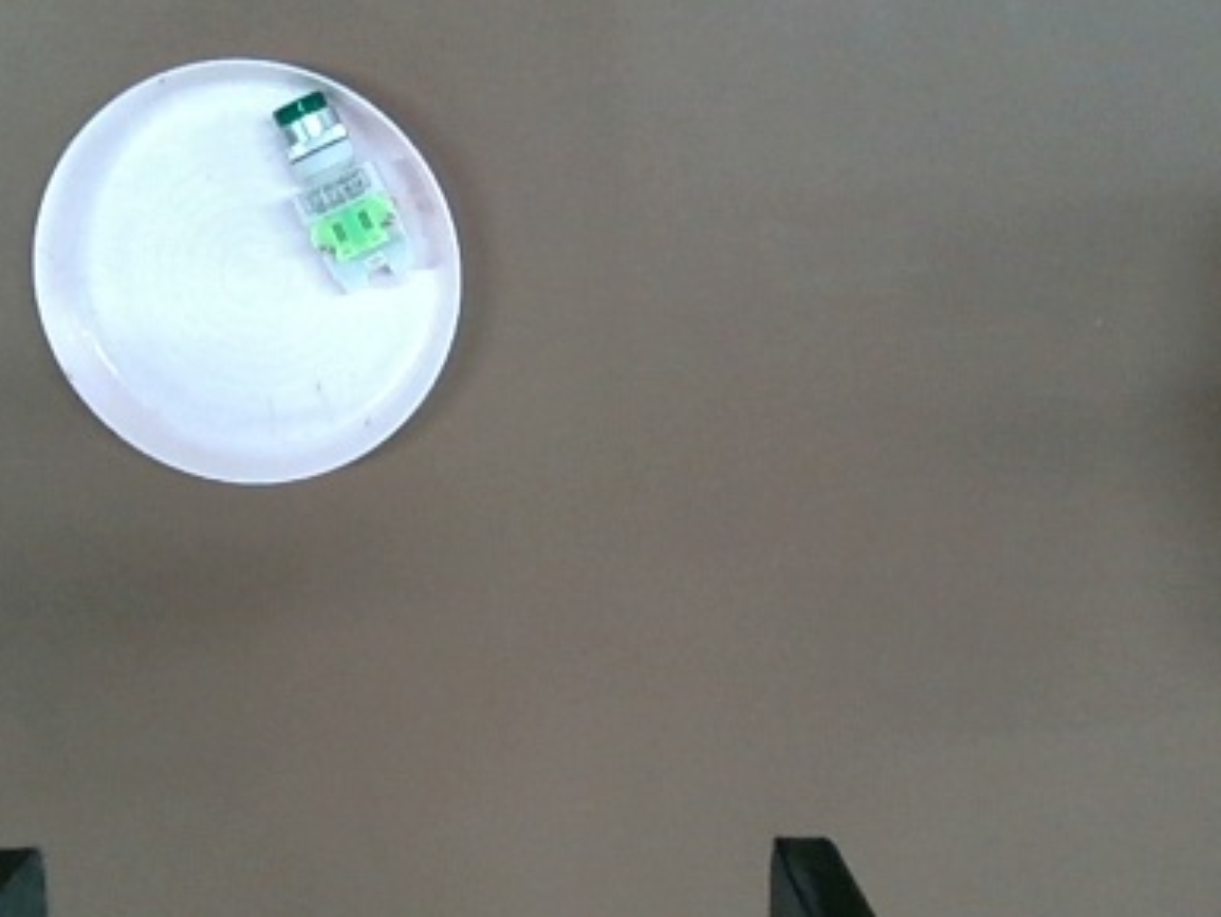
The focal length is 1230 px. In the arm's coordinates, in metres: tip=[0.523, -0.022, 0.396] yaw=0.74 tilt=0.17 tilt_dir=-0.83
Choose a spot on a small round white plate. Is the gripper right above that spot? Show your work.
Small round white plate: at (201, 325)
Where the gripper would land: (471, 317)
Offset right in the image ≈ -0.121 m
Offset up in the image ≈ -0.001 m
Image right, in the arm's axes = (cos(yaw), sin(yaw)) = (cos(0.74), sin(0.74)) = (0.738, 0.674)
Image up, in the arm's axes = (-sin(yaw), cos(yaw)) = (-0.674, 0.738)
Move = offset right × image right + offset up × image up = -0.121 × (0.738, 0.674) + (-0.001) × (-0.674, 0.738) = (-0.089, -0.082) m
Target = tip + move = (0.523, -0.022) + (-0.089, -0.082) = (0.434, -0.104) m
Length of the move = √((-0.089)² + (-0.082)²) = 0.121 m
Lined up (within 0.02 m)? 0.121 ≥ 0.02, so no
